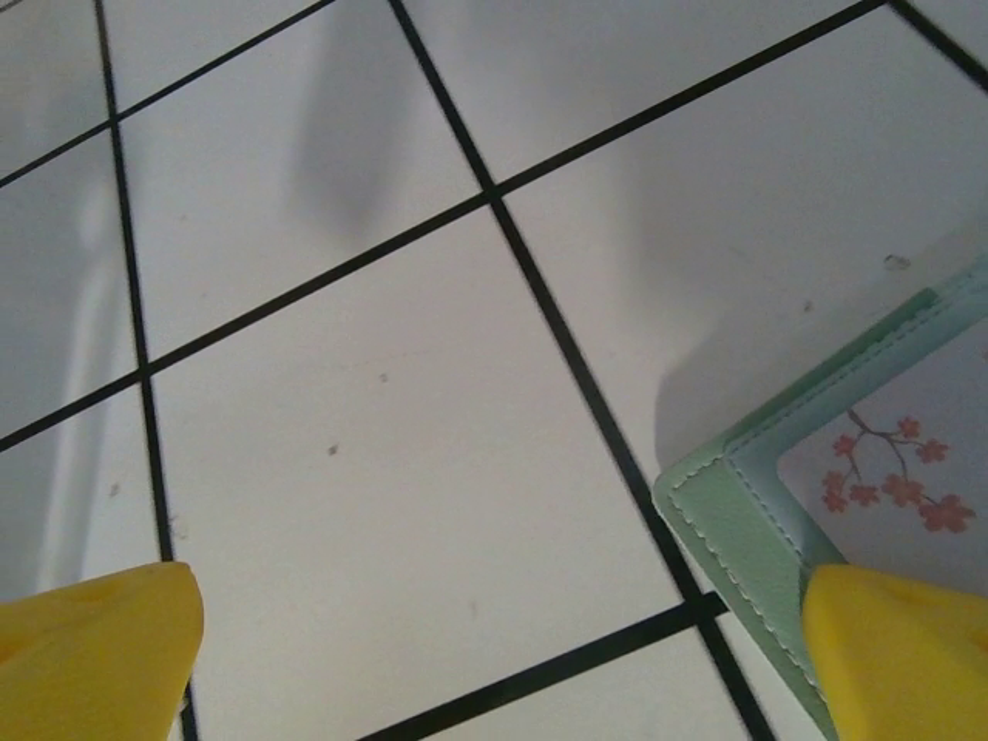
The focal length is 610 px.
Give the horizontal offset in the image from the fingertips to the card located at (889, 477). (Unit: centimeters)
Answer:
6.1 right
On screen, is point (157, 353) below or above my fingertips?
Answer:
above
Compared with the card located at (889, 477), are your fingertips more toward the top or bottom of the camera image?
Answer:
bottom
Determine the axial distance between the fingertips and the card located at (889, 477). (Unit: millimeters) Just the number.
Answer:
10
